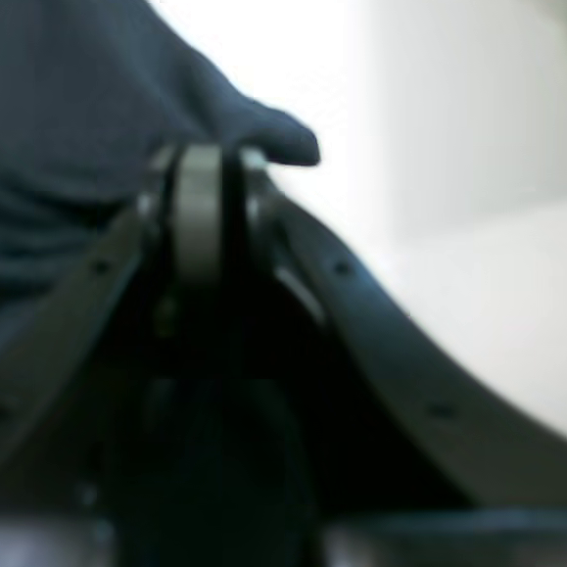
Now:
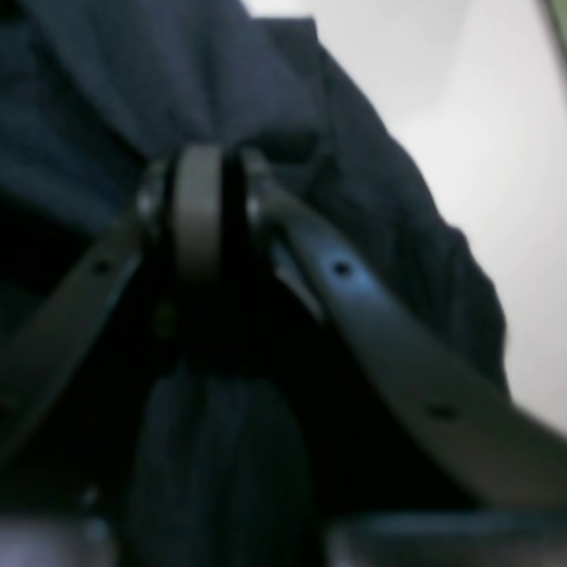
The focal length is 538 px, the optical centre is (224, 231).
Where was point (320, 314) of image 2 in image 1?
on the gripper
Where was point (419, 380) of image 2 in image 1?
on the gripper
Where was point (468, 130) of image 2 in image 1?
out of view
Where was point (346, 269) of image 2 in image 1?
on the gripper
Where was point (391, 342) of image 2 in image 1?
on the gripper
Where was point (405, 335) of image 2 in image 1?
on the gripper
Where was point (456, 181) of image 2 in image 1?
out of view
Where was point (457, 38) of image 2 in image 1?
out of view
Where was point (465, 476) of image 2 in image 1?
on the gripper
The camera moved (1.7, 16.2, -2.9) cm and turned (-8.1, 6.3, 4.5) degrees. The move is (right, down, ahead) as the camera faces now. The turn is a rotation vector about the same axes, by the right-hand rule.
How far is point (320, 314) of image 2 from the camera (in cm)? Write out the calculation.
Match in image 1: it moves with the camera, so can't triangulate
Depth by eye ~ 7.6 cm
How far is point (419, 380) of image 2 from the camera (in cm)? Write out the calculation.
Match in image 1: it moves with the camera, so can't triangulate
Depth by eye ~ 6.2 cm
